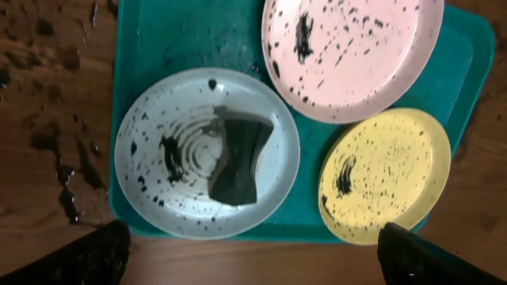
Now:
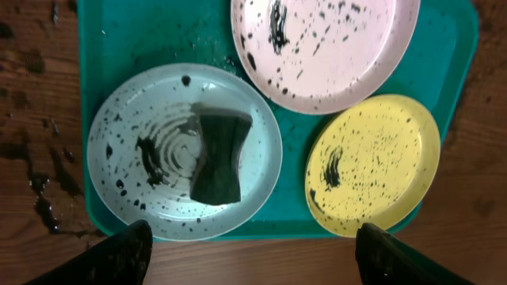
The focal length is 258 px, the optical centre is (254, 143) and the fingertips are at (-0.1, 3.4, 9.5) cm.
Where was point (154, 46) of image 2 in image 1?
[184, 49]
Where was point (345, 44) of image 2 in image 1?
[366, 57]
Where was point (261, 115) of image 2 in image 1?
[281, 120]
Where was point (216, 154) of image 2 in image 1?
[238, 157]
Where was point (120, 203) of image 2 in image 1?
[141, 198]
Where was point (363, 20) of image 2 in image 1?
[385, 35]
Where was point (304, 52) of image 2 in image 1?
[327, 63]
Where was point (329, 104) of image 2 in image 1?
[347, 114]
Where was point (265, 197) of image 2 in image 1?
[280, 200]
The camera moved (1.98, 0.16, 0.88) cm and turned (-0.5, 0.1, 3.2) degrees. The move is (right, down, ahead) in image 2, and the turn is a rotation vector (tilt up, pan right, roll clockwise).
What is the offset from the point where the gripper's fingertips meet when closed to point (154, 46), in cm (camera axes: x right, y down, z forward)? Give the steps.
Match in image 1: (184, 49)
Lens distortion: small
Corrected for the turn = (184, 49) rotated by (0.5, -0.1, -3.2) degrees = (178, 50)
Shift in x = 178 - 154 = 24 px
Pixels from centre = 178 - 254 = -76 px
Depth = (focal length * move right - pixels from centre * move ahead) / shift = (258 * 1.98 - (-76) * 0.88) / 24 = (510.84 - (-66.88)) / 24 = 577.72 / 24 = 24.1 cm
Right of the camera ~ -9.5 cm
Down from the camera ~ -9.1 cm
Offset = (right, down, depth) - fingertips = (-9.5, -9.1, 24.1) - (-0.1, 3.4, 9.5) = (-9.4, -12.5, 14.6) cm
Is that point where the fingertips would close? no
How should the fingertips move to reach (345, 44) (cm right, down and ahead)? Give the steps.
Match in image 1: (366, 57)
Lens distortion: small
Corrected for the turn = (366, 57) rotated by (0.5, -0.1, -3.2) degrees = (361, 48)
Shift in x = 361 - 345 = 16 px
Pixels from centre = 361 - 254 = 107 px
Depth = (focal length * move right - pixels from centre * move ahead) / shift = (258 * 1.98 - 107 * 0.88) / 16 = (510.84 - 94.16) / 16 = 416.68 / 16 = 26.0 cm
Right of the camera = (x - centre x) * depth / focal length = (345 - 254) * 26.0 / 258 = 9.2 cm
Down from the camera = (y - centre y) * depth / focal length = (44 - 143) * 26.0 / 258 = -10.0 cm
Offset = (right, down, depth) - fingertips = (9.2, -10.0, 26.0) - (-0.1, 3.4, 9.5) = (9.3, -13.4, 16.5) cm
Is that point where the fingertips would close? no
